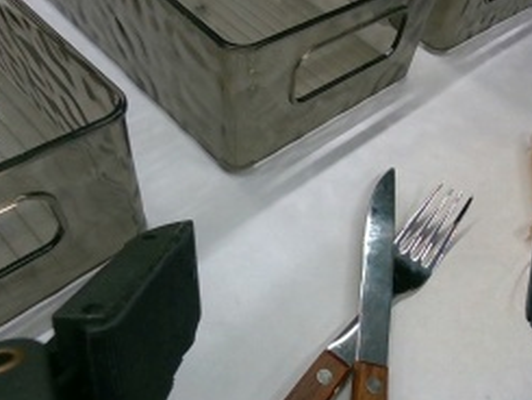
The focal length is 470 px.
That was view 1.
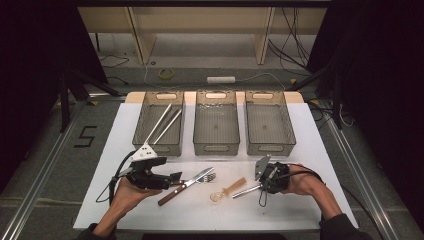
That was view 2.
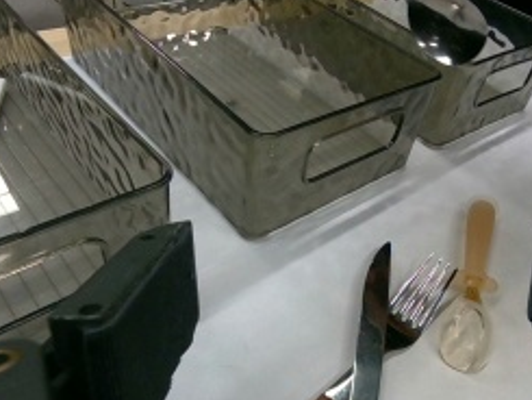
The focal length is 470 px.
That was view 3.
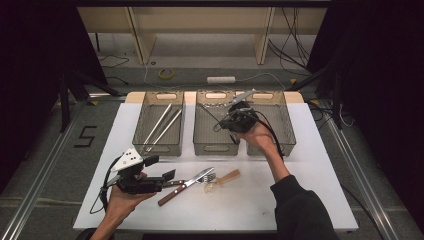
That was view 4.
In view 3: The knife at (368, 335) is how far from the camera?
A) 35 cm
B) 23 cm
B
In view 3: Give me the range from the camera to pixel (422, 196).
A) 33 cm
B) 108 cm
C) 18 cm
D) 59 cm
A
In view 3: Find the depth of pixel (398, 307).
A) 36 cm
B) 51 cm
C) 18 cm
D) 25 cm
D
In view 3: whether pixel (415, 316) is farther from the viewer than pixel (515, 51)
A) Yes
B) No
B
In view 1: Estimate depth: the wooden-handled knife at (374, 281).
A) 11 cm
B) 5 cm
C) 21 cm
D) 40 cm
C
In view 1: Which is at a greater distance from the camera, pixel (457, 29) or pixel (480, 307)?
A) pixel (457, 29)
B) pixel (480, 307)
A
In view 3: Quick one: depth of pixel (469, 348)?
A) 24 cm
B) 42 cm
A
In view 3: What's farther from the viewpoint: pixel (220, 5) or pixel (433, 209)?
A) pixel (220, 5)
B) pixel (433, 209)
A
